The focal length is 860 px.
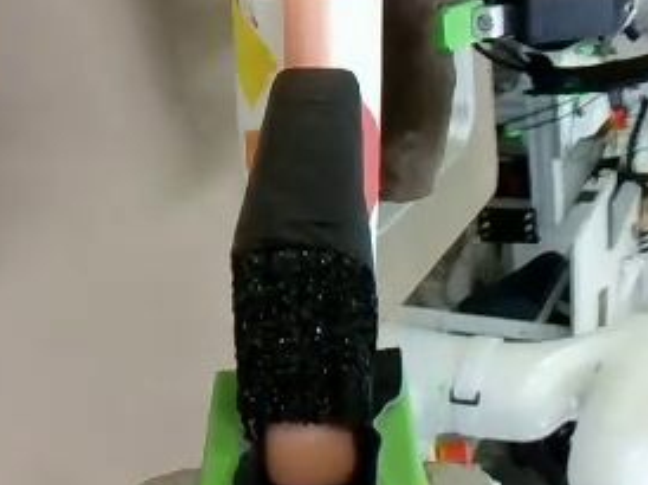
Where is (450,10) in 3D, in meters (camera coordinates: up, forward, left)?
(0.113, 0.411, -0.064)

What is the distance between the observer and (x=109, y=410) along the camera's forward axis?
461 mm

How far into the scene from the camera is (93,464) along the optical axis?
45.1 cm

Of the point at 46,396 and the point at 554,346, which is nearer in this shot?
the point at 46,396

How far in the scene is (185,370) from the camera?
51.6 centimetres

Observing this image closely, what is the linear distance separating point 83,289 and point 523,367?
59.7 cm

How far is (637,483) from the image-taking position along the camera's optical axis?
791 mm

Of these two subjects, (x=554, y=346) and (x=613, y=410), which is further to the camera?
(x=554, y=346)

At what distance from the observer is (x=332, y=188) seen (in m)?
0.124

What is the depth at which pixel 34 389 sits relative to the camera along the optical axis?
0.409 metres

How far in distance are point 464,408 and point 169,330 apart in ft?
1.672

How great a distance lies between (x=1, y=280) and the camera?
38.3 centimetres

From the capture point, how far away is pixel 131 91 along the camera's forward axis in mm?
450

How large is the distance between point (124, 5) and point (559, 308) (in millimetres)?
2039

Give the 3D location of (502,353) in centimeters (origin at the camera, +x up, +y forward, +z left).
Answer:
(-12.4, 93.2, -19.7)

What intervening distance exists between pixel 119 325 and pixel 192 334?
0.222ft

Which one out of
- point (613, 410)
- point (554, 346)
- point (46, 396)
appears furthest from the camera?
point (554, 346)

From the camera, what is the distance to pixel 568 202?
206.6cm

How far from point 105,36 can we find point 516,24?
0.712 ft

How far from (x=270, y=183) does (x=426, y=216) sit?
28.36 inches

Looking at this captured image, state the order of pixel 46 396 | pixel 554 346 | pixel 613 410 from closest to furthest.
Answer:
pixel 46 396 < pixel 613 410 < pixel 554 346

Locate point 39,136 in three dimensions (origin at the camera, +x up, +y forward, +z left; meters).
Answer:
(0.050, 0.395, 0.137)

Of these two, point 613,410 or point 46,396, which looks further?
point 613,410
